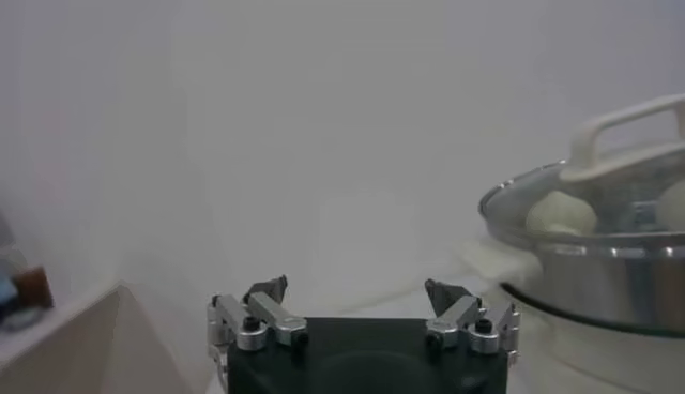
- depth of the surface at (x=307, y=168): 67.4 cm
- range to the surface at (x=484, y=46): 63.7 cm
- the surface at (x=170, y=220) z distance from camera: 69.3 cm
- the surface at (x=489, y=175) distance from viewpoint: 67.3 cm
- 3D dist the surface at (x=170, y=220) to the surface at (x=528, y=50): 74.9 cm
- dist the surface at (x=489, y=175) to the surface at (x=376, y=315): 34.4 cm
